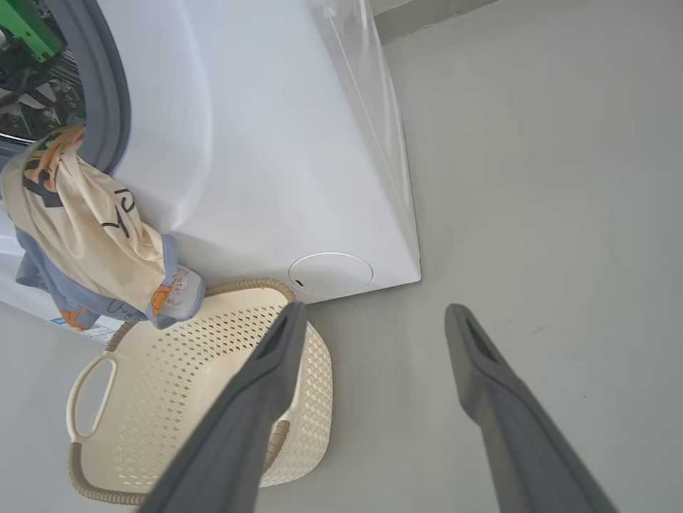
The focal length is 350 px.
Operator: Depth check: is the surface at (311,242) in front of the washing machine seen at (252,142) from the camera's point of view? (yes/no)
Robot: no
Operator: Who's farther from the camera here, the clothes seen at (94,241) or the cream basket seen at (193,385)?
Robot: The cream basket, by depth.
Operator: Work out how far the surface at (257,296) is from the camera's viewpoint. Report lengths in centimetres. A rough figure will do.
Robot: Looks like 43 centimetres.
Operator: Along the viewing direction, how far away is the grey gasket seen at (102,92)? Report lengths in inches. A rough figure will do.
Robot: 10 inches.
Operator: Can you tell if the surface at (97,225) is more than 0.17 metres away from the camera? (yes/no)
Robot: yes
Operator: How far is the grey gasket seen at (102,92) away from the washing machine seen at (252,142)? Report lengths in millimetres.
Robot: That's roughly 111 millimetres.
